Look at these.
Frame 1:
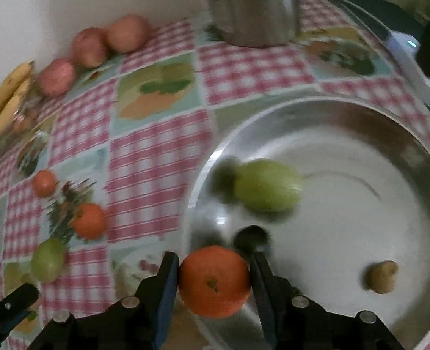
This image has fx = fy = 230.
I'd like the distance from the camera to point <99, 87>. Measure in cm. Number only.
31.1
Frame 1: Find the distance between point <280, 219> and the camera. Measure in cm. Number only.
17.7
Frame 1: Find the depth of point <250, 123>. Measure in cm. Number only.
18.3
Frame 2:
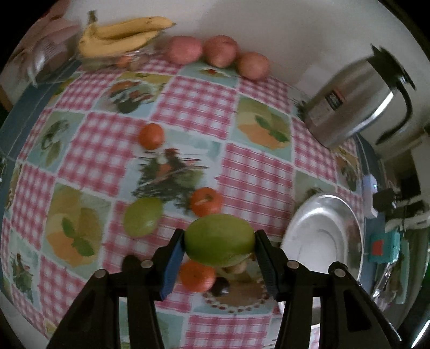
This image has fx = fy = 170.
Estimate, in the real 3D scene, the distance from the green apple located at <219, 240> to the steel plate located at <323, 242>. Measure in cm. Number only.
24.1
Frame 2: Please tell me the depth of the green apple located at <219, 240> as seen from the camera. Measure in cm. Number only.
9.5
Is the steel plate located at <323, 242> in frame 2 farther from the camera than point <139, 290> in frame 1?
yep
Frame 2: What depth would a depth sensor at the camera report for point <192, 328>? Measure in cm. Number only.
15.7
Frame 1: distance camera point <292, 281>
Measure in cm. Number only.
15.5
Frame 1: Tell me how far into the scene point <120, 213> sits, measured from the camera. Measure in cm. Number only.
21.3
